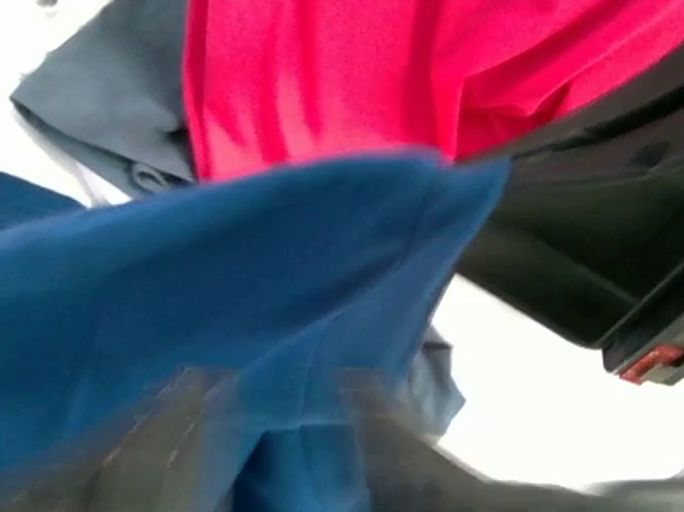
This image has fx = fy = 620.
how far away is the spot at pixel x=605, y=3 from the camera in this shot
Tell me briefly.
I'd estimate 15.1in.
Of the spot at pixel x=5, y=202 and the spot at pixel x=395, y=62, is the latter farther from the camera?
Yes
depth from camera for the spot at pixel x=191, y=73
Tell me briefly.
It's about 17.0in away.
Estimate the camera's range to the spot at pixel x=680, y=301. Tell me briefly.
About 6.5in.
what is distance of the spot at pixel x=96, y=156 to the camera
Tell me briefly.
Maybe 15.6in.
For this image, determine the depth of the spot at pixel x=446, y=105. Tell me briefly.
Roughly 17.3in from the viewpoint.
